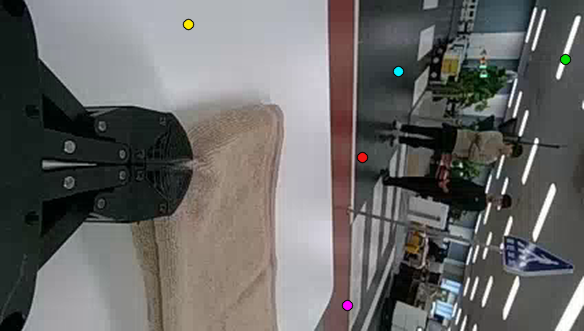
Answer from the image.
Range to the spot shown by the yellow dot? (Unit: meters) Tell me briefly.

About 0.24 m.

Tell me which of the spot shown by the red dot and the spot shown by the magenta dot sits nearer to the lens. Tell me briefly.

That would be the spot shown by the red dot.

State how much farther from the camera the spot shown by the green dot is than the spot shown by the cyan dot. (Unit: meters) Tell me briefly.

The gap is 1.61 m.

